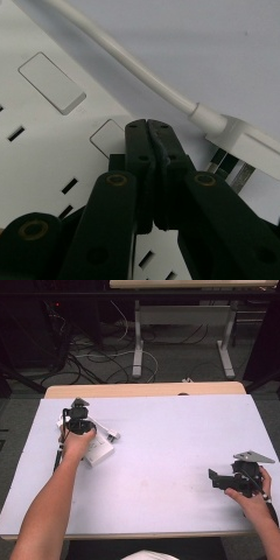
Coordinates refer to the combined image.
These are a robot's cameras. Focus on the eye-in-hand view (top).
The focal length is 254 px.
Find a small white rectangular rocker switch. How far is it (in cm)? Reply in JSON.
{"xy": [106, 137], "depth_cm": 11.2}
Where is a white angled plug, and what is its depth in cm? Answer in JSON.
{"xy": [250, 153], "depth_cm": 11.6}
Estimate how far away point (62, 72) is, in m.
0.114
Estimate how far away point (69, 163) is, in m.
0.107
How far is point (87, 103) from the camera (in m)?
0.114
